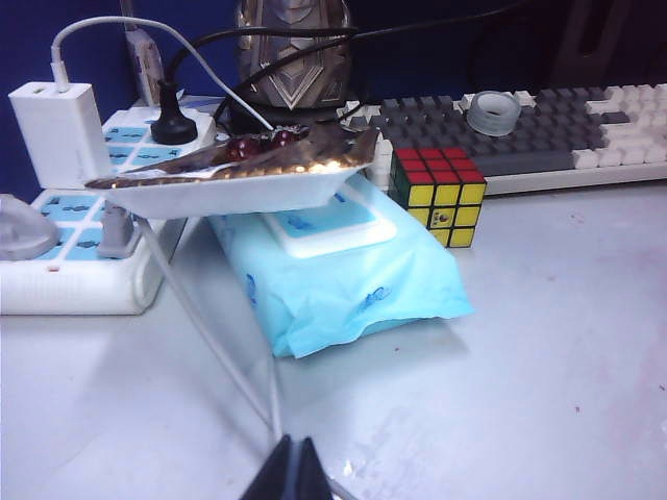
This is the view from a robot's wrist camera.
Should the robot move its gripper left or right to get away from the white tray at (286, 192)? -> Right
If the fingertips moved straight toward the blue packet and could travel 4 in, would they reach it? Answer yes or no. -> No
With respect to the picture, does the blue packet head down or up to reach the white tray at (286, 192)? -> Up
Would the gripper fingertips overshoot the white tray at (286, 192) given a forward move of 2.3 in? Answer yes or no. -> No
